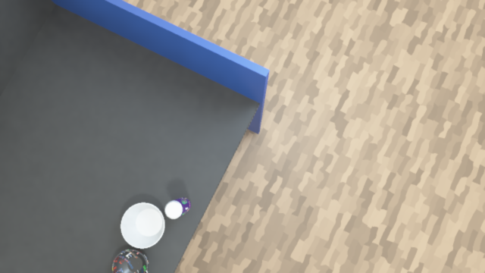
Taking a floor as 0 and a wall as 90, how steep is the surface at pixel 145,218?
0 degrees
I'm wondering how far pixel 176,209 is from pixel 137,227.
22.3 cm
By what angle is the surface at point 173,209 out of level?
0 degrees
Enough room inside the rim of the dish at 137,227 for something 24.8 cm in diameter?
no
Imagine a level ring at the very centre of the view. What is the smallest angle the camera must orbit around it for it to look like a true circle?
7 degrees
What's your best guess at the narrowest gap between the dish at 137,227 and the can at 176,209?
3.2 cm
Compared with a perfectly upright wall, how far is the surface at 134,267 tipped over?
90 degrees
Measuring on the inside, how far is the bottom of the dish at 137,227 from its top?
5.9 cm
